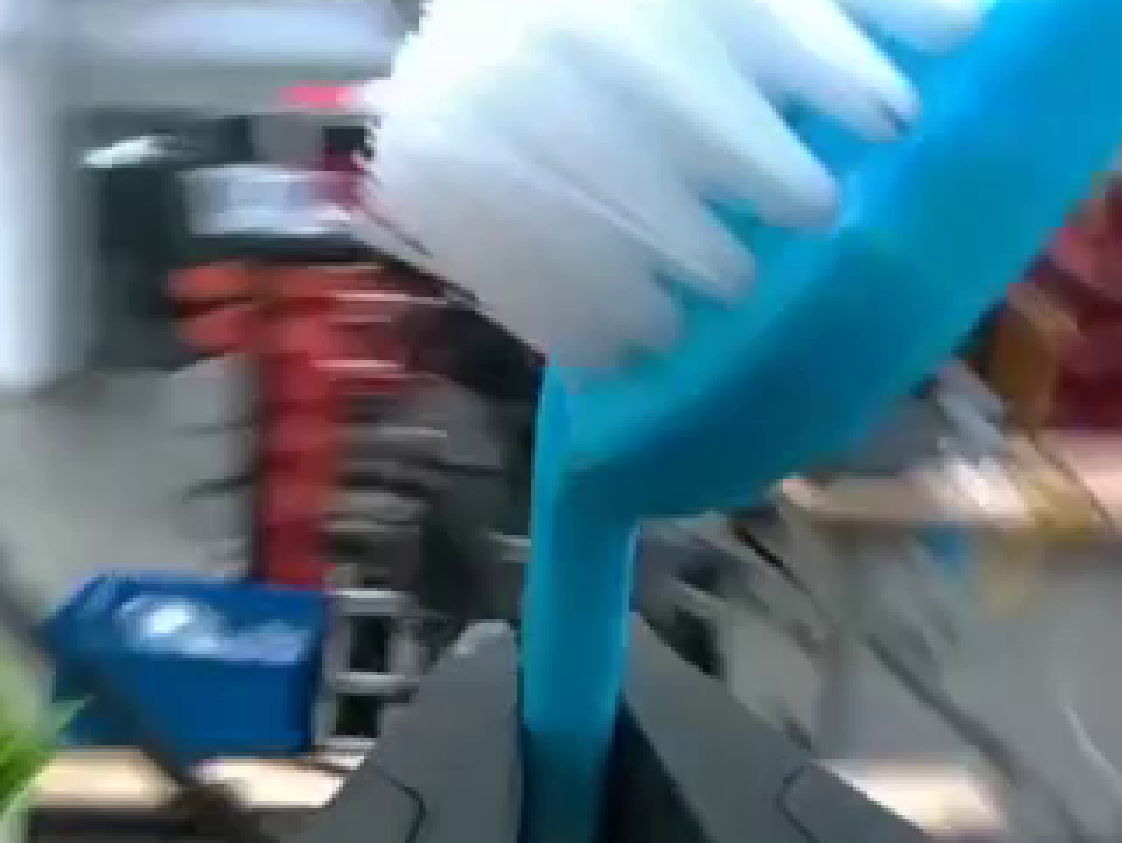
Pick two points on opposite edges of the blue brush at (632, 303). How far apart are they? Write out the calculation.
Real size ~ 3.8 cm
Edge pixels: (378, 147), (854, 440)
Apparent size = sqrt((854 - 378)**2 + (440 - 147)**2) = 559 px
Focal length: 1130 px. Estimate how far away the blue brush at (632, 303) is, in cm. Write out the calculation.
Distance = focal length * real size / apparent size = 1130 * 3.8 / 559 = 7.7 cm
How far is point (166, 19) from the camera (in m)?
4.391
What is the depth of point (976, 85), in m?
0.066
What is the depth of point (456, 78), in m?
0.075
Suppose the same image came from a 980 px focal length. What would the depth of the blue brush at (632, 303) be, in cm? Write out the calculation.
Distance = focal length * real size / apparent size = 980 * 3.8 / 559 = 6.7 cm
